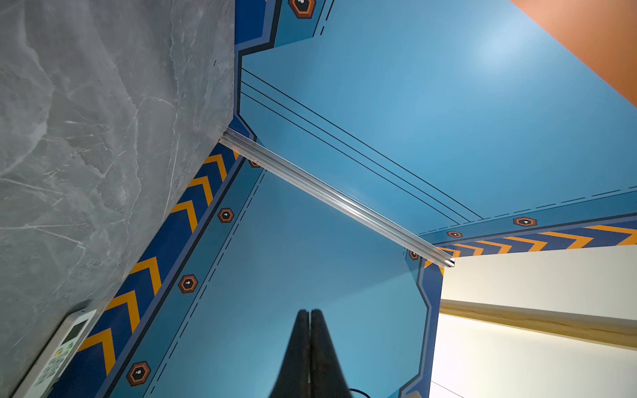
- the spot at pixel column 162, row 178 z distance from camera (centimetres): 42.9
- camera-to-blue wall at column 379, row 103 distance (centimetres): 44.8
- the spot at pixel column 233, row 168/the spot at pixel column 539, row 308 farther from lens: spot at pixel column 539, row 308
